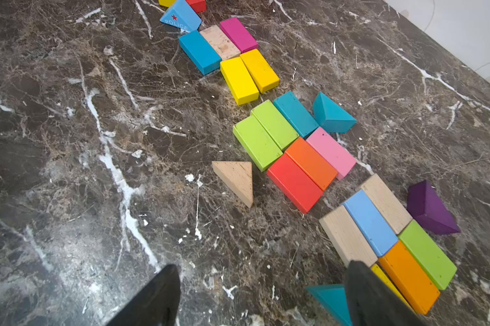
Work out how far left or right the orange brick located at <408, 275> is from the claw. Round it.
Answer: Right: 14 centimeters
How far forward of the tool tip is the orange brick located at <408, 275>, along the tool axis? Round it.
Answer: 8 centimeters
Up or down in my own frame, to aim at the orange brick located at <408, 275>?
Answer: Down
